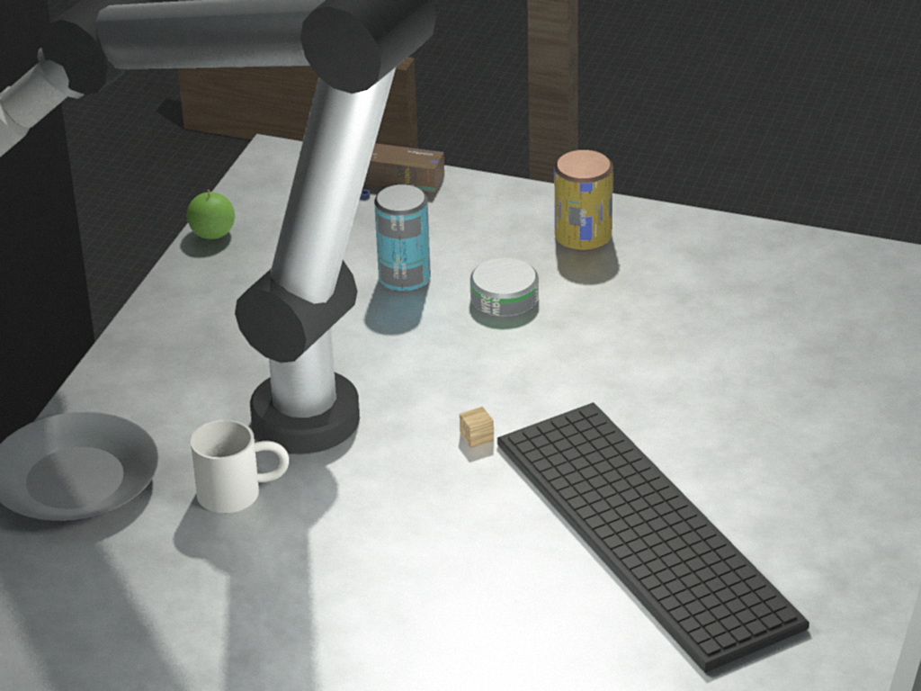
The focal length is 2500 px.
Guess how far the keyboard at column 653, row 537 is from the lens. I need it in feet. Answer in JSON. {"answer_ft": 8.9}
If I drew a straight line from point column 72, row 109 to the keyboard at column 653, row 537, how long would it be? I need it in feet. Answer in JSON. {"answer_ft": 9.5}
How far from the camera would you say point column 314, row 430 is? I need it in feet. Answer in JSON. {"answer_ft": 9.3}
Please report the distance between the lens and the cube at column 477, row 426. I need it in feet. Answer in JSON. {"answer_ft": 9.4}
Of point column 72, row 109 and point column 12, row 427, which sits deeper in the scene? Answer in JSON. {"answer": "point column 72, row 109"}
